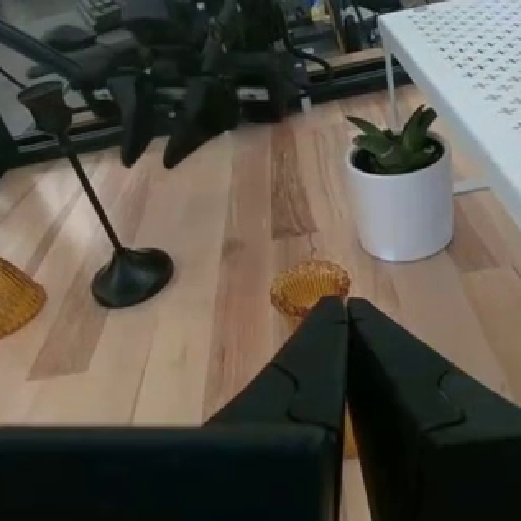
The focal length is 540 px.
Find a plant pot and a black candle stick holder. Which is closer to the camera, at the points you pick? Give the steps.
Plant pot: at (401, 201), depth ≈ 36.2 cm
Black candle stick holder: at (135, 275), depth ≈ 42.1 cm
Compare the depths: 36.2 < 42.1
Closer: plant pot
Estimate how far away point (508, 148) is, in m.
0.19
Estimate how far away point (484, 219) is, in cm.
41.6
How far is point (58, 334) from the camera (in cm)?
40.2
